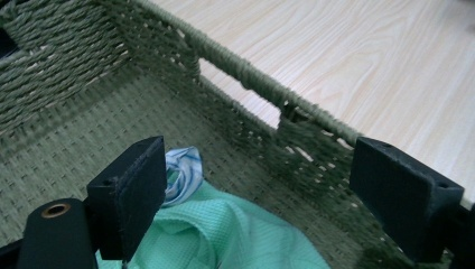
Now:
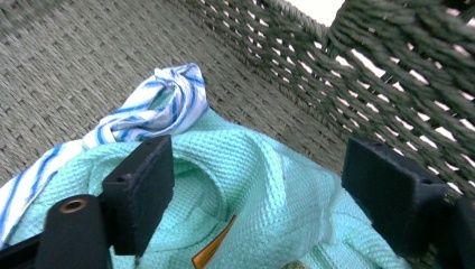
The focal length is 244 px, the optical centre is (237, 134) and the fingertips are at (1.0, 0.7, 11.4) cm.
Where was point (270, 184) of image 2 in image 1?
[240, 237]
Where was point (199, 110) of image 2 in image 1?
[196, 185]
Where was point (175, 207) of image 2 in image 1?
[177, 258]
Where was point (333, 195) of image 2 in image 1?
[292, 245]
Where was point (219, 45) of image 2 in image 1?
[211, 130]
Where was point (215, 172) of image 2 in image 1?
[206, 229]
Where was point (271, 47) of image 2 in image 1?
[247, 133]
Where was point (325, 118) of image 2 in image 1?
[291, 184]
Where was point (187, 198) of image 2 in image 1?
[187, 251]
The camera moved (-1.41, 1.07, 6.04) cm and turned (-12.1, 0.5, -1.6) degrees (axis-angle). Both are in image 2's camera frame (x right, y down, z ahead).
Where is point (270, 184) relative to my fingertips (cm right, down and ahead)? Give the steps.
In image 1: (240, 237)
Lens distortion: small
Without the rotation = (240, 237) rotated by (12.1, -0.5, 1.6) degrees = (236, 180)
Parallax in x = 236 - 270 = -34 px
Pixels from centre = 236 - 237 = -1 px
Depth = (focal length * move right - pixels from centre * move ahead) / parallax = (244 * (-1.41) - (-1) * 6.04) / (-34) = (-344.04 - (-6.04)) / (-34) = -338 / (-34) = 9.9 cm
Right of the camera = (x - centre x) * depth / focal length = (270 - 237) * 9.9 / 244 = 1.3 cm
Down from the camera = (y - centre y) * depth / focal length = (184 - 134) * 9.9 / 244 = 2.0 cm
From the fingertips = (right, down, depth) - fingertips = (1.3, 2.0, 9.9) - (1.0, 0.7, 11.4) = (0.3, 1.3, -1.5) cm
Is that point where the fingertips would close? yes
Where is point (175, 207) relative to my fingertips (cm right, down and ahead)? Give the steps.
In image 1: (177, 258)
Lens distortion: small, but the parallax is too slight for a reliable depth
Estimated depth ~ 13.5 cm
Right of the camera = (x - centre x) * depth / focal length = (175 - 237) * 13.5 / 244 = -3.4 cm
Down from the camera = (y - centre y) * depth / focal length = (207 - 134) * 13.5 / 244 = 4.0 cm
From the fingertips = (right, down, depth) - fingertips = (-3.4, 4.0, 13.5) - (1.0, 0.7, 11.4) = (-4.4, 3.3, 2.1) cm
Is that point where the fingertips would close? no
